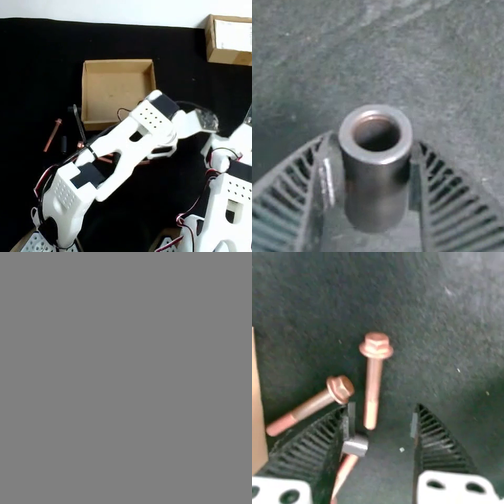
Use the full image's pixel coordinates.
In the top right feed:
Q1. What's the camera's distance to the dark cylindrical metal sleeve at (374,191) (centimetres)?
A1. The dark cylindrical metal sleeve at (374,191) sits about 12.7 centimetres away.

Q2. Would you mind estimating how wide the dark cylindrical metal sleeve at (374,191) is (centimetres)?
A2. My estimate is 1.7 centimetres.

